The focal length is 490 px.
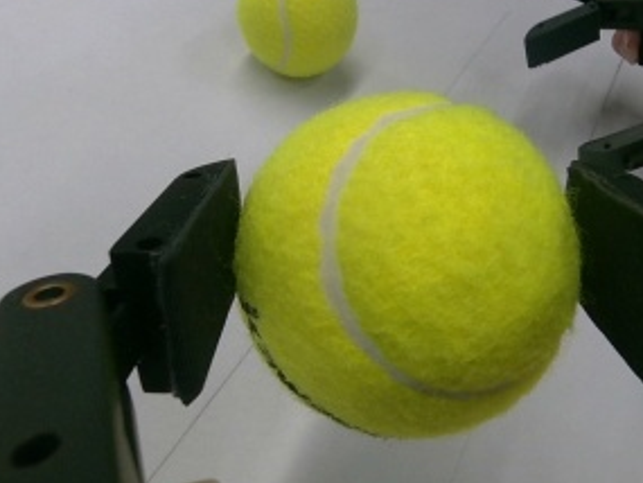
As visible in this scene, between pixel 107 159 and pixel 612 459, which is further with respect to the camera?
pixel 107 159

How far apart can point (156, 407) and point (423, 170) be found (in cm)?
14.7

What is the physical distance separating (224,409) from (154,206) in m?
0.12

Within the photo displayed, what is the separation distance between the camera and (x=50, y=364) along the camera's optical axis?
0.207ft

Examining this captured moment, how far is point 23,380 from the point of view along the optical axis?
0.06 m

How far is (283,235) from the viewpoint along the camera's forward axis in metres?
0.09

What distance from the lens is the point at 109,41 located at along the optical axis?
0.968 ft

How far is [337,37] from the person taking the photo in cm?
26.1

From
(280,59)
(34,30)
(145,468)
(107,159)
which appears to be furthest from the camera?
(34,30)

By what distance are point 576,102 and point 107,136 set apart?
287mm

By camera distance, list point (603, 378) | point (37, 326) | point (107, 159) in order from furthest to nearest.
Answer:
point (107, 159)
point (603, 378)
point (37, 326)

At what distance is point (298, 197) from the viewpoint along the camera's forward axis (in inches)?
3.47

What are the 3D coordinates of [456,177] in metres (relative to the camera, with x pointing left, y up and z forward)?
(-0.023, 0.011, 0.080)

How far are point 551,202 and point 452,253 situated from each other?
0.02 m

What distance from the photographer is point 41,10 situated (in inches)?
12.04

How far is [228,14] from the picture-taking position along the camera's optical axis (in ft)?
1.06

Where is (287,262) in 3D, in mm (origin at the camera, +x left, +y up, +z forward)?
(6, -4, 88)

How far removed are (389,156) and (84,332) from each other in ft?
0.17

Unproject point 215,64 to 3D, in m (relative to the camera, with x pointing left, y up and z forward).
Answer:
(0.061, 0.104, 0.294)

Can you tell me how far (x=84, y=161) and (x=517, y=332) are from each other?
0.23 metres

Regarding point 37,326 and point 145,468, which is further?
point 145,468

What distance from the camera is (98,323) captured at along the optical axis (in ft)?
0.23
